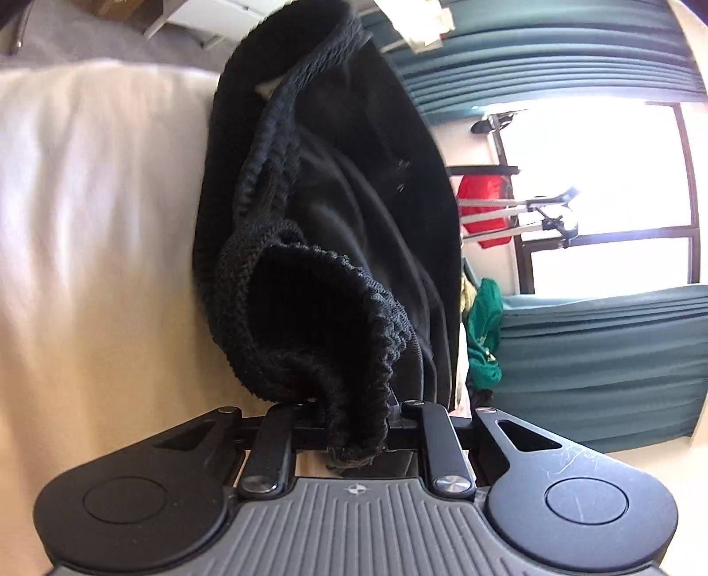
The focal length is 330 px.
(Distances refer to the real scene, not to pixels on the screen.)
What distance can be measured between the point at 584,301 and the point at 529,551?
6.404 ft

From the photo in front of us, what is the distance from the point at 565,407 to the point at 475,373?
93.8cm

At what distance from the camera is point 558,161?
5.184ft

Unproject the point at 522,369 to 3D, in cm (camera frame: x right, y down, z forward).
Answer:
(103.8, 37.4, 185.9)

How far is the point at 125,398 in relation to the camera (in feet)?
0.387

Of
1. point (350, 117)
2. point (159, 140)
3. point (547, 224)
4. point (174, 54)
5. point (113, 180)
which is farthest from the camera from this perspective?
point (547, 224)

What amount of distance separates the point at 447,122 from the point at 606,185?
1060 mm

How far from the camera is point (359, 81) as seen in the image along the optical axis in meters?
0.233

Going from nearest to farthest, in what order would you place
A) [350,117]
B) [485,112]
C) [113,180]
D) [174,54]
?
[113,180] < [350,117] < [174,54] < [485,112]

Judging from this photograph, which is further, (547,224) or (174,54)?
(547,224)

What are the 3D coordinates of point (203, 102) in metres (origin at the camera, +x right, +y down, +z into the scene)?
(-0.115, -0.157, 0.195)

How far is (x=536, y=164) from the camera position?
164.2 centimetres

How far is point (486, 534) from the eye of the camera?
45 millimetres

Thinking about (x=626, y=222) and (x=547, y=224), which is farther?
(x=626, y=222)

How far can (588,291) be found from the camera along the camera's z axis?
1.611m

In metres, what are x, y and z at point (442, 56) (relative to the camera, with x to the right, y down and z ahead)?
(0.466, -1.360, 1.358)

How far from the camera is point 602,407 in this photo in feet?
5.638

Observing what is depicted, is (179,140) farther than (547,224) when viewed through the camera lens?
No

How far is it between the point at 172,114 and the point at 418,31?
1.538m

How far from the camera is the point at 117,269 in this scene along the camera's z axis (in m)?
0.127

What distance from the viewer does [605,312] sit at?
4.946ft

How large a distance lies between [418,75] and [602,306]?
1641 millimetres

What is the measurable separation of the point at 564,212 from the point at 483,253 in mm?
758
